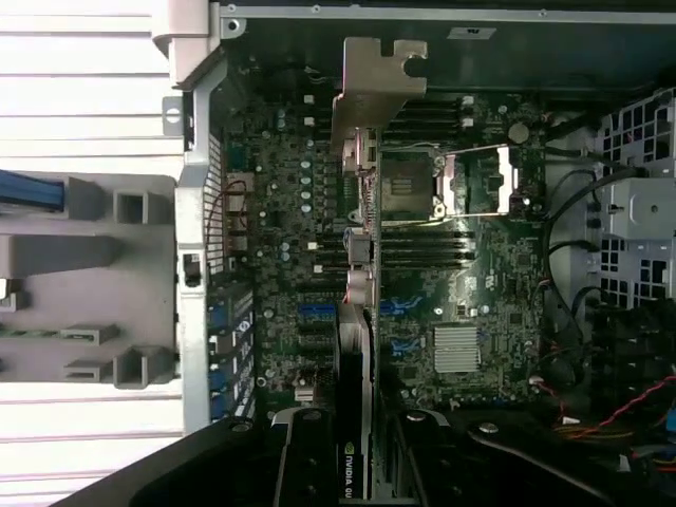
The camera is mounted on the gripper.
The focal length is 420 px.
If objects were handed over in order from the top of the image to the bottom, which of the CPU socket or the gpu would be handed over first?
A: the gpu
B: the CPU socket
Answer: B: the CPU socket
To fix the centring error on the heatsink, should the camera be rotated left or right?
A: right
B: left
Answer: A: right
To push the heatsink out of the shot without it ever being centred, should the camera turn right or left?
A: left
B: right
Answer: A: left
